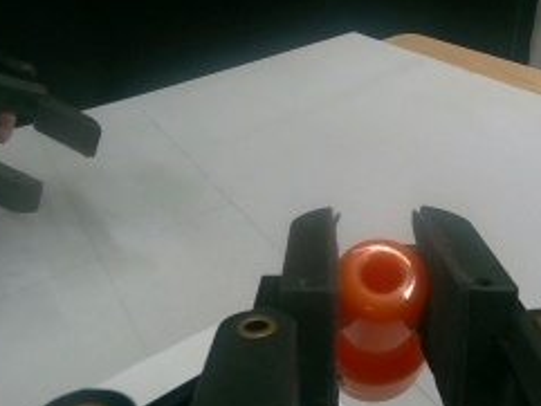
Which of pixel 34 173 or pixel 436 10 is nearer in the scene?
pixel 34 173

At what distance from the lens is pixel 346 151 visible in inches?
15.08

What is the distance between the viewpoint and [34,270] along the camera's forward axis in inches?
12.48

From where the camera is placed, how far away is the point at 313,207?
0.328 m

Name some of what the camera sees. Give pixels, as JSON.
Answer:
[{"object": "orange-red stamp", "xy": [380, 310]}]

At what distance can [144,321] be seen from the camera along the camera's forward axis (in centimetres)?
26.6

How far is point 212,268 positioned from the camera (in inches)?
11.53

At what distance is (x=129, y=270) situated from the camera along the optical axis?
30.4cm

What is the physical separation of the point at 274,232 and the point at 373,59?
1.013ft

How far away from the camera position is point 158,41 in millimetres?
680

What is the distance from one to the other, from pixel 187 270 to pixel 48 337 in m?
0.079

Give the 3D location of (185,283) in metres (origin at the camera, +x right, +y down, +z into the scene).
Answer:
(-0.048, 0.047, 0.286)

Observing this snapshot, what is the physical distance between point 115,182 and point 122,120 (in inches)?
4.44

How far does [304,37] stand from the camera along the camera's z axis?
83.8 cm

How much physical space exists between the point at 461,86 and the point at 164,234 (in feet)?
1.034

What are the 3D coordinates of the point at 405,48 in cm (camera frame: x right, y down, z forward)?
(17.1, -19.6, 60.8)

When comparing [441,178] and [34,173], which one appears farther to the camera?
[34,173]

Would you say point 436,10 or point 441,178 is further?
point 436,10
